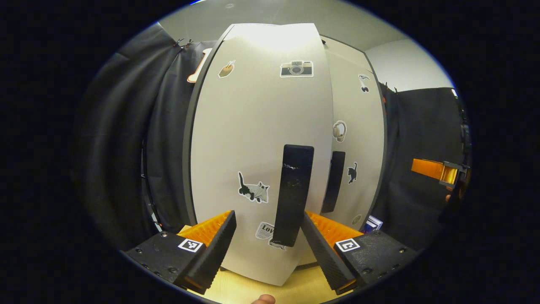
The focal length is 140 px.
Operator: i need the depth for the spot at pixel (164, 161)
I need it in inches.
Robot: 20.7 inches.
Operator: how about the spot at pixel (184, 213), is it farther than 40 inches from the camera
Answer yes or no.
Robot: No.
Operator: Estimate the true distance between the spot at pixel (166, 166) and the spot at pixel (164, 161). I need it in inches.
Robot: 1.2 inches.
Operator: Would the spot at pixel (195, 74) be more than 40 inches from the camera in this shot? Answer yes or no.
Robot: No.
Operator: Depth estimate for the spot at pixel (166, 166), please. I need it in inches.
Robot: 21.0 inches.
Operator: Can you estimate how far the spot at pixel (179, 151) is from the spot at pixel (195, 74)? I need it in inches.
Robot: 18.4 inches.
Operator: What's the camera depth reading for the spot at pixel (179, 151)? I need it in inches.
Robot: 22.2 inches.
